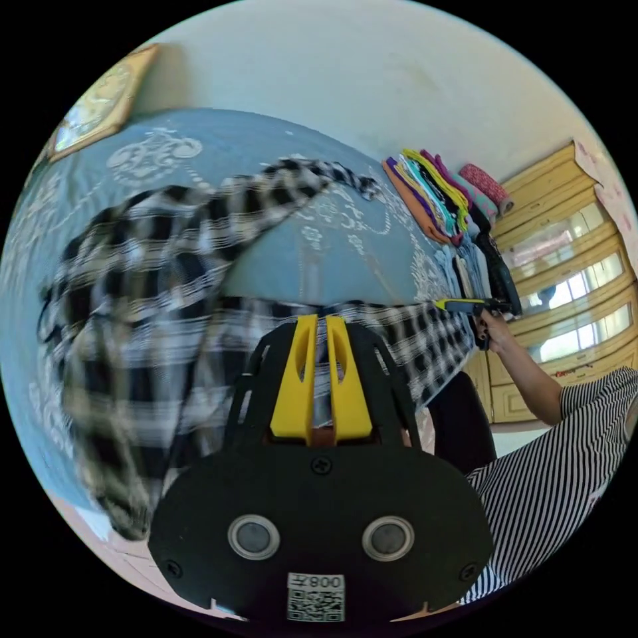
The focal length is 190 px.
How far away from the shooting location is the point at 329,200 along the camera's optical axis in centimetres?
37.9

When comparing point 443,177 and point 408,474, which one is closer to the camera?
point 408,474

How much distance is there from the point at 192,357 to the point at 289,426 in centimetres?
17.2

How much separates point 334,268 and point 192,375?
10.75 inches

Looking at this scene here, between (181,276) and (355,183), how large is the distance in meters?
0.50

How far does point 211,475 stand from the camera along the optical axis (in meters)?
0.04

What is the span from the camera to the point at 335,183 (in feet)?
1.36

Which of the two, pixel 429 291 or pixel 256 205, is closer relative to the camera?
pixel 256 205

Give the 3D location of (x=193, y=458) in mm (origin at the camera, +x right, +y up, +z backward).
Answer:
(-140, -145, -140)

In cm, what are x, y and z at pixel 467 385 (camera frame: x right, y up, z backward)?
(44.6, -18.5, -45.2)

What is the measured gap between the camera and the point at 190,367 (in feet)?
0.56

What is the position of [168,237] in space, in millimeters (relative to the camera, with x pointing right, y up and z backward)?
(-211, 119, -186)

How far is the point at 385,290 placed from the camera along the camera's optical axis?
38.0 cm

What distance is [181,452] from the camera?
0.14 meters

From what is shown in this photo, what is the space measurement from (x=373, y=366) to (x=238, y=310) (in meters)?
0.19

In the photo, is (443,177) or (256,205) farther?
(443,177)

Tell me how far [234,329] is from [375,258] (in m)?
0.33

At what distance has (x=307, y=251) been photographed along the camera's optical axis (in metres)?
0.30

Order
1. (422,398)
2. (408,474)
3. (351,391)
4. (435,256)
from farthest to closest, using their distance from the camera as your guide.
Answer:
(435,256) → (422,398) → (351,391) → (408,474)

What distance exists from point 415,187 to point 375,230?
1.339 feet

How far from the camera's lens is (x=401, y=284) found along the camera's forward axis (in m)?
0.42

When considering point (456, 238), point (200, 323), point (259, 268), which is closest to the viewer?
point (200, 323)

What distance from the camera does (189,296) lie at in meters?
0.18
